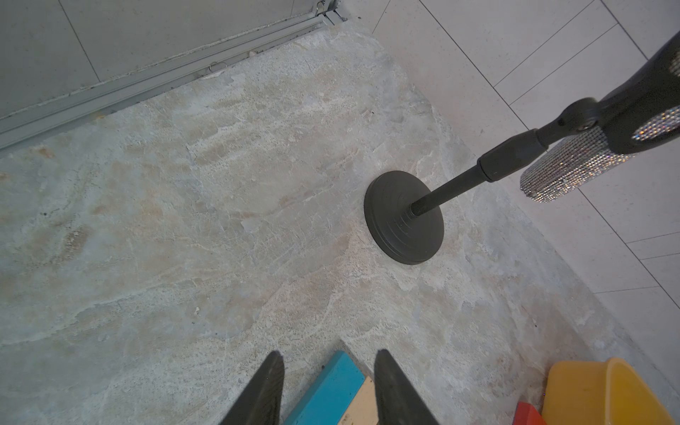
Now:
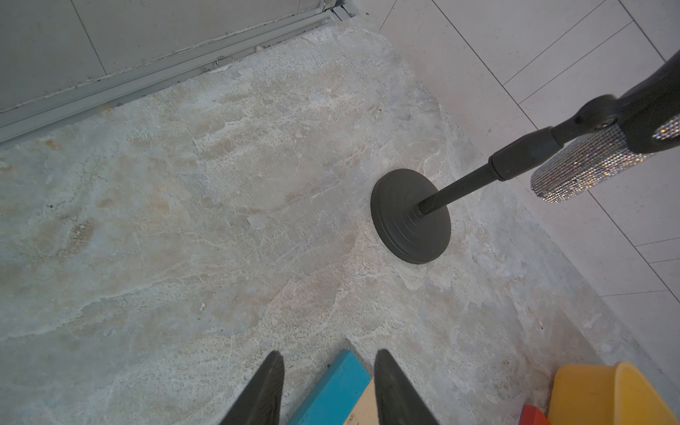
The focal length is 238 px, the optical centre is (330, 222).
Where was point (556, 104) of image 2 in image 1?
[546, 105]
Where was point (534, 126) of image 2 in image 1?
[525, 127]
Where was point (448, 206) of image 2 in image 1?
[441, 207]
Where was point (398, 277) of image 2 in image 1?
[392, 277]
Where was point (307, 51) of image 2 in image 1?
[300, 56]
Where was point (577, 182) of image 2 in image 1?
[564, 182]
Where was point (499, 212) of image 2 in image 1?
[492, 212]
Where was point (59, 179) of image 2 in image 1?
[52, 187]
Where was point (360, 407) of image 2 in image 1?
[355, 408]
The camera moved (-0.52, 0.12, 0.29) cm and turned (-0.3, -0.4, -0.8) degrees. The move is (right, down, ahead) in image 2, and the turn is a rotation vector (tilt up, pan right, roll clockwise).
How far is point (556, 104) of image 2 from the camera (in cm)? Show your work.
Same point in image 1: (546, 105)
Lens distortion: small, but non-square pixels can throw off triangulation
Estimated depth ~ 33.6 cm
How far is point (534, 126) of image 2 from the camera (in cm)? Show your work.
Same point in image 1: (525, 127)
Lens distortion: small
With the camera's turn undone = (525, 127) rotated by (0.3, 0.4, 0.8) degrees = (530, 128)
Parallax in x = 530 - 534 = -4 px, too small to triangulate
Estimated depth ~ 36.2 cm
